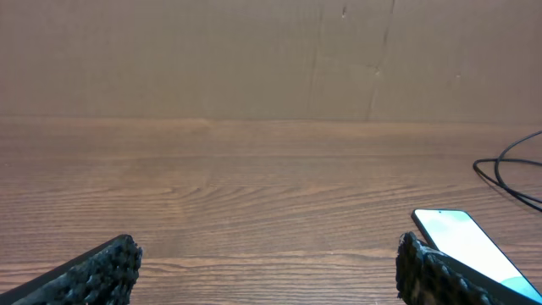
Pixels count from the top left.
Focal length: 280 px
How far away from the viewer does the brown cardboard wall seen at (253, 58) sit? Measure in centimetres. 56.7
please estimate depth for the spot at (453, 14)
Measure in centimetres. 56.2
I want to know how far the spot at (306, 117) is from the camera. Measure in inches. 25.1
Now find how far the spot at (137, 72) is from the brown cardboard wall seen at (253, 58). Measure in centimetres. 23.8
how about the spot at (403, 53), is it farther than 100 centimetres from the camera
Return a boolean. false
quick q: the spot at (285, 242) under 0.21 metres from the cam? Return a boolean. false
